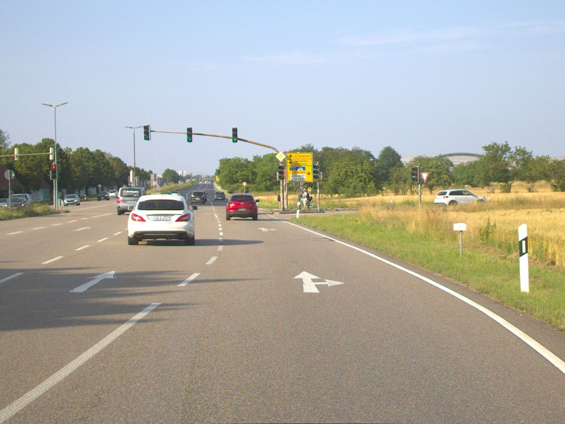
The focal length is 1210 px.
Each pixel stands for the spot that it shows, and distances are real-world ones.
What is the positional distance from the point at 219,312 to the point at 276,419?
23.1ft

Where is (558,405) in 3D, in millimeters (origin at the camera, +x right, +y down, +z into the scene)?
(2005, 1398, 8775)

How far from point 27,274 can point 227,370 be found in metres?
12.0

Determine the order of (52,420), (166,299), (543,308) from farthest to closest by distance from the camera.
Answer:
1. (166,299)
2. (543,308)
3. (52,420)

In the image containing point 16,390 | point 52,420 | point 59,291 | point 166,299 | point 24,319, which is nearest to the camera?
point 52,420

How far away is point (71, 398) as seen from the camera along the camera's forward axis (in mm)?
8889

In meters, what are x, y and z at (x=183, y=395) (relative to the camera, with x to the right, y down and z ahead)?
(-0.74, 1.36, 9.05)

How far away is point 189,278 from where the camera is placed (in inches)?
827

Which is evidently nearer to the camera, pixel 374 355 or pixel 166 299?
pixel 374 355

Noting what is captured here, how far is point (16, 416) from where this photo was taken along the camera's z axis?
8.22 meters

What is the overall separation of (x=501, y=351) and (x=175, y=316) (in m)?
4.54

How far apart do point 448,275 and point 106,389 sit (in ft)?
45.0

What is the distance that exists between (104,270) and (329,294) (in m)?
6.36

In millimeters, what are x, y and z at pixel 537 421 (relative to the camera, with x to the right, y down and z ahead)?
(1725, 1406, 8153)

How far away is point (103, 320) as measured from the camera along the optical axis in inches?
562

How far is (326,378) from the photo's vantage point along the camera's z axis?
9932mm

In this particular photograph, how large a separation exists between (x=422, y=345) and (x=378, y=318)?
8.81ft

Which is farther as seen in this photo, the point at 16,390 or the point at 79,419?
the point at 16,390

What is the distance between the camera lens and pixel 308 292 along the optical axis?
18.2 m

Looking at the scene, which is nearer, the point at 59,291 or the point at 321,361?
the point at 321,361

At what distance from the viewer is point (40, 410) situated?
332 inches

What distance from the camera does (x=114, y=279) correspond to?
20741 millimetres

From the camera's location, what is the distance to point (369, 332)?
13.2 m
